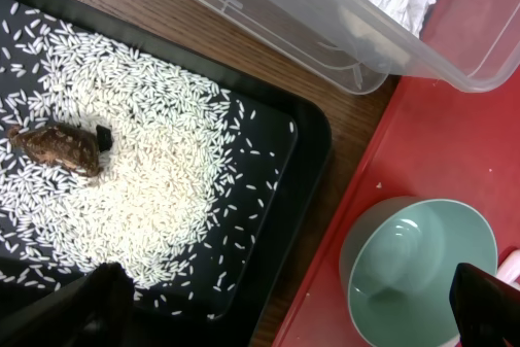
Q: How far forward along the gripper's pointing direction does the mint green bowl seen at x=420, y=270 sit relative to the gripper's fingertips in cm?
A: Close to 14.4 cm.
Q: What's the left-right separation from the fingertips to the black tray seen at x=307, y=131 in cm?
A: My estimate is 1.1 cm to the right.
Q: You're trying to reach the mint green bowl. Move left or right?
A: From what I can see, right.
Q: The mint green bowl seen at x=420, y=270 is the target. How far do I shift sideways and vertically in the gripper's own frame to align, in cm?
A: You'd move 11.0 cm to the right and 13.5 cm down.
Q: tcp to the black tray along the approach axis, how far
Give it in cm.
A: Something like 14.7 cm.
